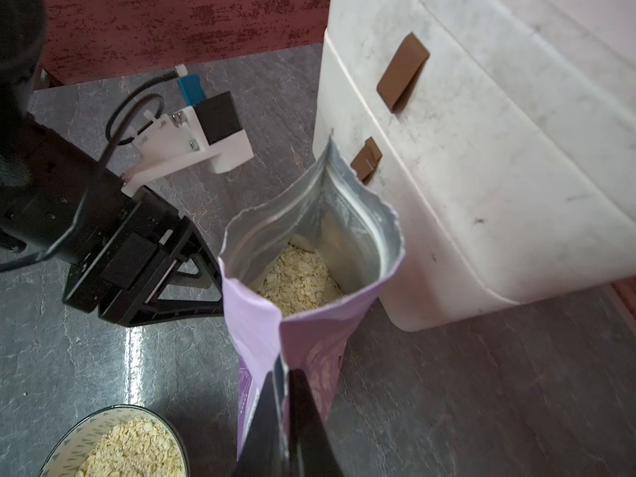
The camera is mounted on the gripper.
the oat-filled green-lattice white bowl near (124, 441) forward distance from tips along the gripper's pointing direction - 6.5 centimeters
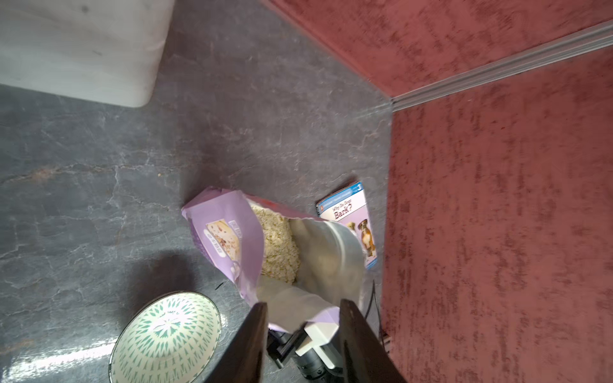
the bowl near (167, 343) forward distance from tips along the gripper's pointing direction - 11.3 centimeters
